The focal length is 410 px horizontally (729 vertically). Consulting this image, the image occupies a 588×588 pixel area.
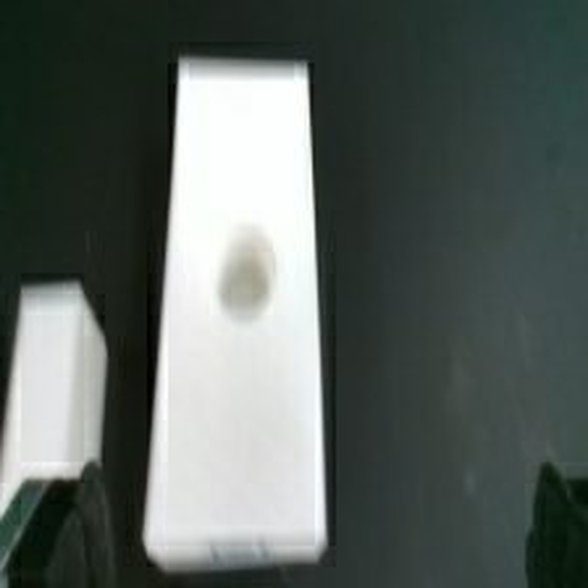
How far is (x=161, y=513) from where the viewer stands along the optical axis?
0.433ft

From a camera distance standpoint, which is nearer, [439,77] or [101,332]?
[101,332]

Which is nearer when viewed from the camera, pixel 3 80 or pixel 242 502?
pixel 242 502

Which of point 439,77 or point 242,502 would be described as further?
point 439,77

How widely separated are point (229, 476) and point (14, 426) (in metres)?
0.072

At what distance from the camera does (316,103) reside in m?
0.223

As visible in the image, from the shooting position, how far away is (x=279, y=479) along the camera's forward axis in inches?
5.38

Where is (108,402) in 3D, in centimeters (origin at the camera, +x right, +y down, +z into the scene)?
(-7.8, 2.6, 17.2)

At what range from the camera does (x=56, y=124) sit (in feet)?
0.678

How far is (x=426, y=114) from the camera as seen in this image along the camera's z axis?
226 mm

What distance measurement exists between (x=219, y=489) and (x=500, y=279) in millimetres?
146

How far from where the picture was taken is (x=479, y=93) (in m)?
0.233

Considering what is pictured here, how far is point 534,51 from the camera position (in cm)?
24.5

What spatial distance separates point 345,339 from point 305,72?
0.091m

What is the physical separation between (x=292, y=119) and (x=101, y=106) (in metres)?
0.104

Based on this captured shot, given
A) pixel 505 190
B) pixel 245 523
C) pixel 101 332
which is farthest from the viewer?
pixel 505 190

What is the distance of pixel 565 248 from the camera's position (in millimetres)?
209

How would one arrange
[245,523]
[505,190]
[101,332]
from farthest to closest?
[505,190], [101,332], [245,523]

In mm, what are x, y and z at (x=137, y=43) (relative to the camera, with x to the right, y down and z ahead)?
(-87, -75, 225)

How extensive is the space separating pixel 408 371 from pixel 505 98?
116 mm

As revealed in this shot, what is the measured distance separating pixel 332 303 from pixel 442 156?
0.260 ft

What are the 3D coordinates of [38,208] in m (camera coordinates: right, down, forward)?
(-0.121, -0.021, 0.193)

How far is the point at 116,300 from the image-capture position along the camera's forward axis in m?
0.184
